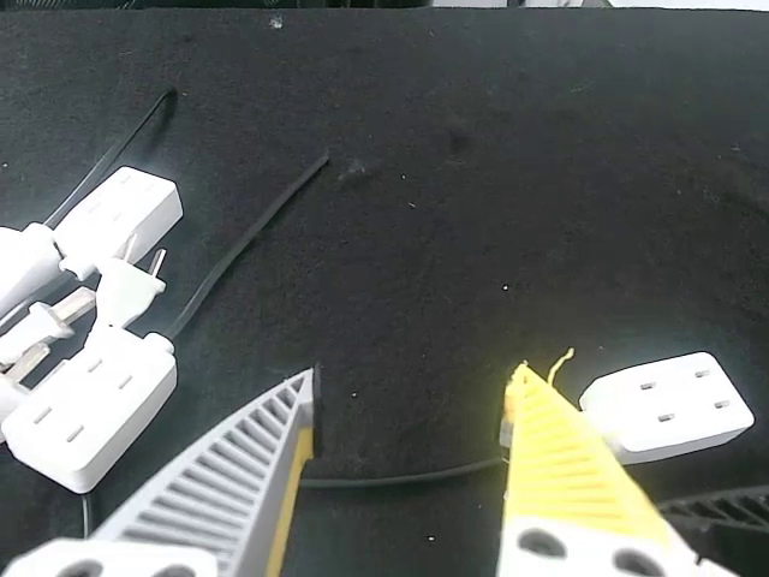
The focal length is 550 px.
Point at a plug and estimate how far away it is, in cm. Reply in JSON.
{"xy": [671, 408], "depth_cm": 18.4}
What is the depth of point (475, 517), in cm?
18.0
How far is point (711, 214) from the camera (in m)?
0.269
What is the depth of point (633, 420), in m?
0.183
